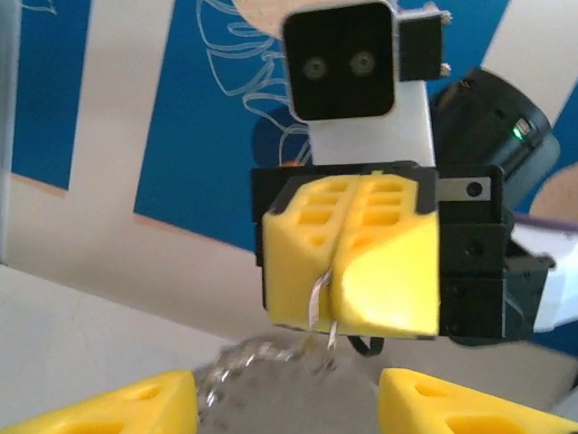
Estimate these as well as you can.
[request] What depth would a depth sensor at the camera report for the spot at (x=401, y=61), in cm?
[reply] I'd say 16.4 cm.
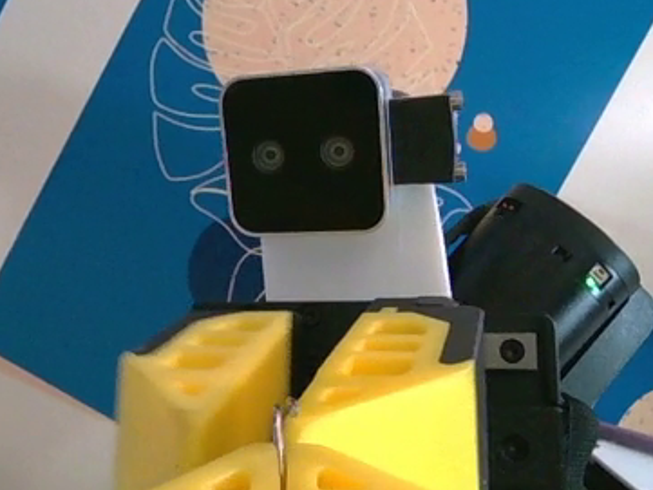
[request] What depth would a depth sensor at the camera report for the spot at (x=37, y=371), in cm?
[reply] I'd say 65.8 cm.
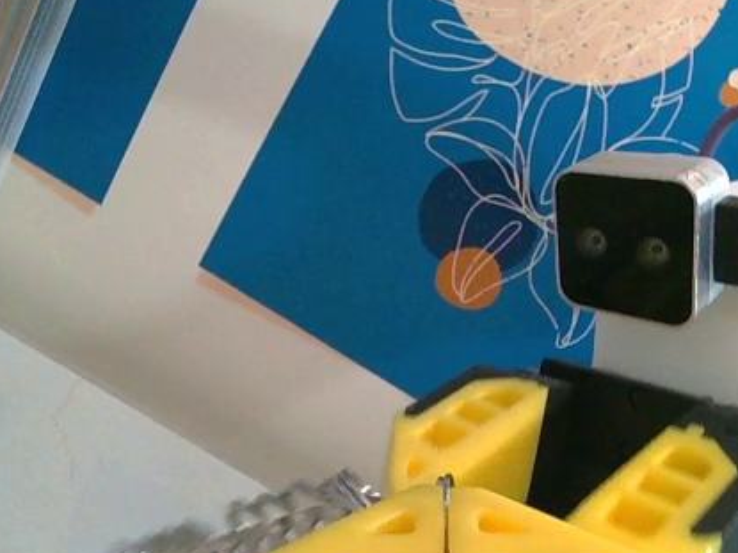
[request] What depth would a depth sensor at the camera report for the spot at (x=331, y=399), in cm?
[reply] I'd say 71.1 cm.
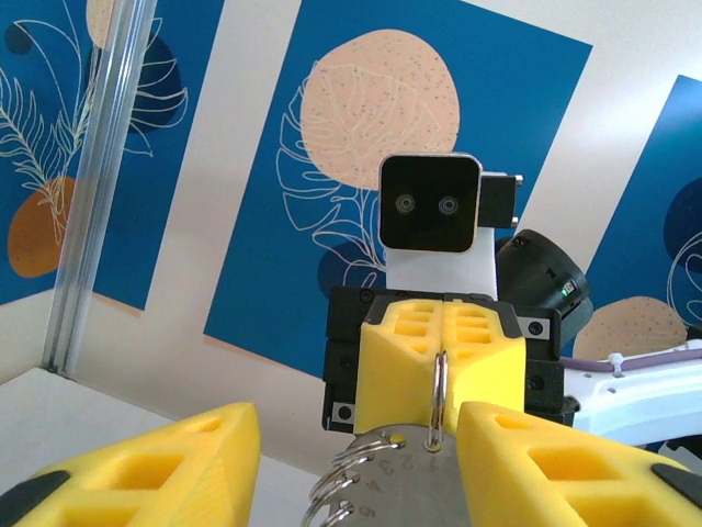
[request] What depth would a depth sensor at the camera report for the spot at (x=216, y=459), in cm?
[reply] I'd say 6.9 cm.
